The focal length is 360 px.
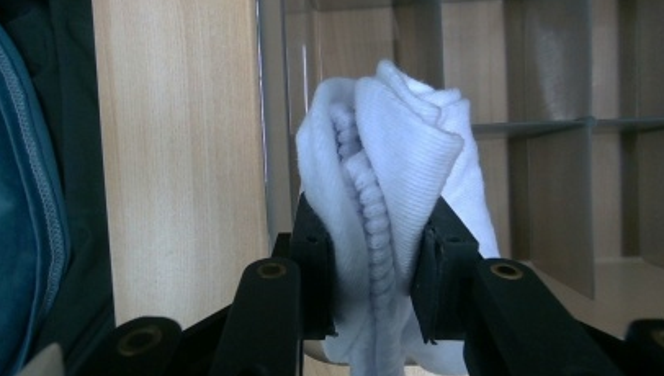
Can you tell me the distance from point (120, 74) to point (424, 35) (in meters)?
0.175

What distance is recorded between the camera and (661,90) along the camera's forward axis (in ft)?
0.573

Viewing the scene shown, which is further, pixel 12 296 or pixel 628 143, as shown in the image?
pixel 12 296

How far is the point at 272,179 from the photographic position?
12.0 cm

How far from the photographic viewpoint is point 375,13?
7.75 inches

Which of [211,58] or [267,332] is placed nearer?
[267,332]

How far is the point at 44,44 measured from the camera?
25.2 centimetres

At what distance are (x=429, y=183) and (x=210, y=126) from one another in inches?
6.25

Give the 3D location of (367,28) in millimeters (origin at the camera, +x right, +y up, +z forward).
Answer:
(20, 89, 198)

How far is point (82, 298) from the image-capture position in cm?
23.7

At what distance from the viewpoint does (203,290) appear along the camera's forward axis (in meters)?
0.208

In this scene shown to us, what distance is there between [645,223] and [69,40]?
37.9cm

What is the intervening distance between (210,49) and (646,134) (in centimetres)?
24.1

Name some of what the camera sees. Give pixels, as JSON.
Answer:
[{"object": "white rolled sock", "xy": [394, 170]}]

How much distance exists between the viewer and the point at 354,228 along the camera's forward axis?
0.083 metres

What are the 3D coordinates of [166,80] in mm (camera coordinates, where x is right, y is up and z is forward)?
(-95, 62, 205)

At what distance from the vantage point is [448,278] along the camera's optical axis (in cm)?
7.3

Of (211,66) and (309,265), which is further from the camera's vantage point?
(211,66)
